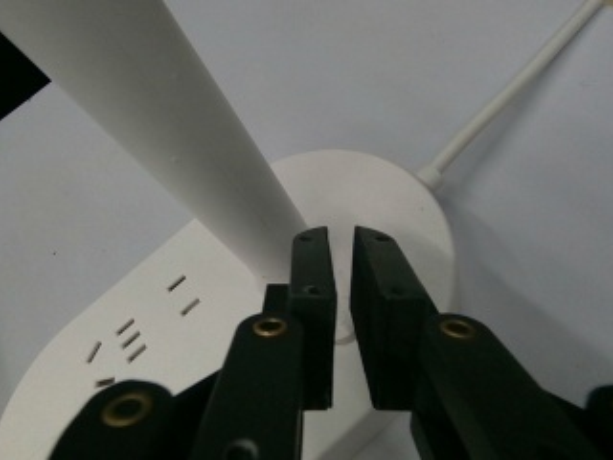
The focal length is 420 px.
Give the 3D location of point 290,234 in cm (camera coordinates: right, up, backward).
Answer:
(-0.4, -0.1, -9.7)

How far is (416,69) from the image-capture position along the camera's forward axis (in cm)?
21.4

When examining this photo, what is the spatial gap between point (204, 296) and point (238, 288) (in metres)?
0.014

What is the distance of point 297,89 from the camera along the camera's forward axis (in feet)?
0.780

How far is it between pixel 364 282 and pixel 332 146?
0.131 m

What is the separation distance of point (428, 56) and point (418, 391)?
0.191 meters

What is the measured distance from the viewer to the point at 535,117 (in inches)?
6.96

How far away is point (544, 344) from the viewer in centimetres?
13.4

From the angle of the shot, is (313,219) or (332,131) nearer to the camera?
(313,219)

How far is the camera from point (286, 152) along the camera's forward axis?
214 mm

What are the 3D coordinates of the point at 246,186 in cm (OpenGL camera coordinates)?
(-1.3, 0.9, -9.0)

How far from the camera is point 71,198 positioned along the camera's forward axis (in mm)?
255

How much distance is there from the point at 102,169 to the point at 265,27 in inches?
5.62

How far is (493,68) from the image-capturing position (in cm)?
19.8

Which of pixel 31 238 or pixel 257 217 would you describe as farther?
pixel 31 238

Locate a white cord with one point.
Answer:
(514,91)

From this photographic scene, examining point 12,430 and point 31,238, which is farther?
point 31,238

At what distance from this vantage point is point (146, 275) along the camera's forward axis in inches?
6.37
